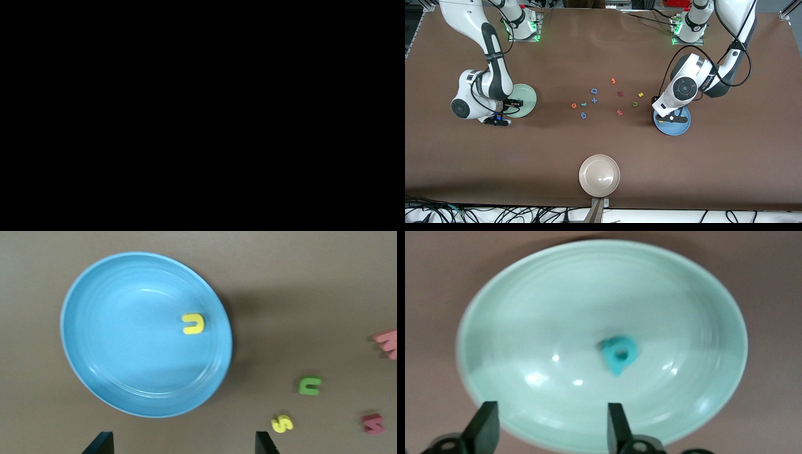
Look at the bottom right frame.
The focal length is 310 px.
The gap from the gripper tips to the green plate @ (518,314) is around 0.083m.
